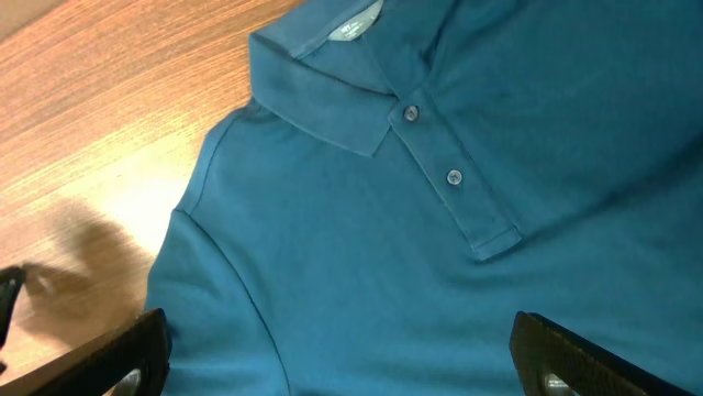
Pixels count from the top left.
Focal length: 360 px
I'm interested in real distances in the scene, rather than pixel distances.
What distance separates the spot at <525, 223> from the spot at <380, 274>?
about 12.0 centimeters
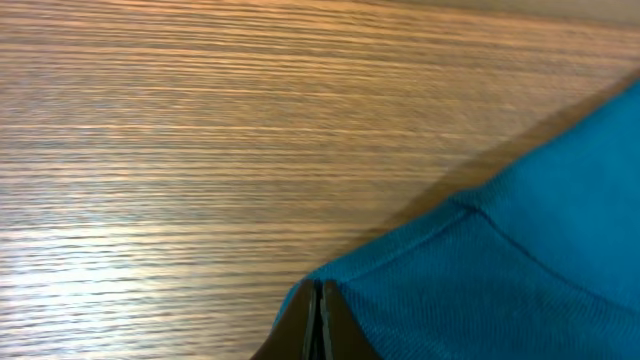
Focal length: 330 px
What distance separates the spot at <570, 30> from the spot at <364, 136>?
about 12.2 centimeters
